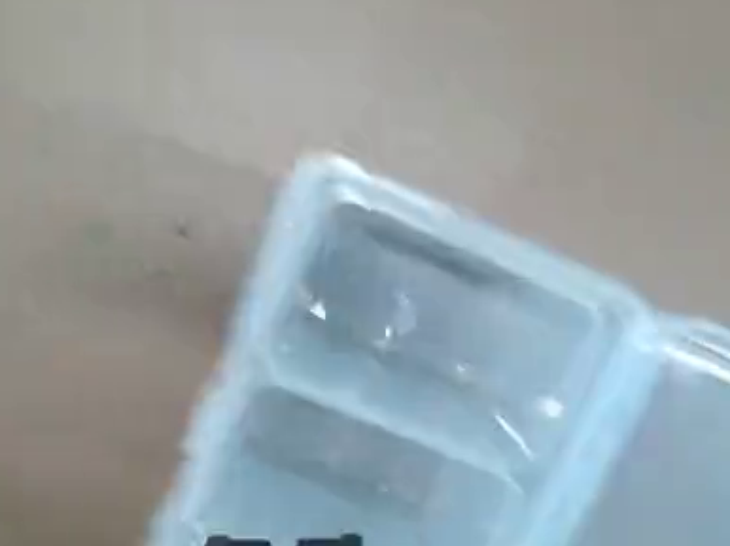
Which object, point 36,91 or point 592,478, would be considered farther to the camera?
point 36,91

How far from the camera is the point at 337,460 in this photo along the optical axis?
0.30 m

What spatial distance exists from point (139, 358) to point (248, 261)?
6.1cm

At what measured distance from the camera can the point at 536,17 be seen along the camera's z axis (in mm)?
293

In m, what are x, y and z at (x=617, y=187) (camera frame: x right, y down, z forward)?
(0.100, -0.033, 0.299)

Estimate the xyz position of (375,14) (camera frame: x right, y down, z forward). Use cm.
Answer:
(0.4, -9.8, 29.1)

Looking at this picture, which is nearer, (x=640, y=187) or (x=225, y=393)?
(x=225, y=393)

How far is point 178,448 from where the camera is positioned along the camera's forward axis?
302 mm

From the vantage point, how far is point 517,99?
0.969 ft

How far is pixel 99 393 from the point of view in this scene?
29.9 centimetres

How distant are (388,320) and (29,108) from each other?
0.542 ft

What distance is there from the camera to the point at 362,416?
0.30 metres

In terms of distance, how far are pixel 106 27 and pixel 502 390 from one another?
0.21 meters

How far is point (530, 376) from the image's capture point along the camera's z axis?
29.8 cm

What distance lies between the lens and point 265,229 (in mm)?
296

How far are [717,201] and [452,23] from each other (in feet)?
0.41

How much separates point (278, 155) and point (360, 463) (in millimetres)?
131

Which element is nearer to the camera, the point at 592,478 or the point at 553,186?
the point at 592,478

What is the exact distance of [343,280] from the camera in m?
0.30

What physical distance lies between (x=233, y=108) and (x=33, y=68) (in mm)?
80

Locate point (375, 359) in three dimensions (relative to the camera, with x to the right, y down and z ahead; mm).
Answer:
(4, 36, 299)
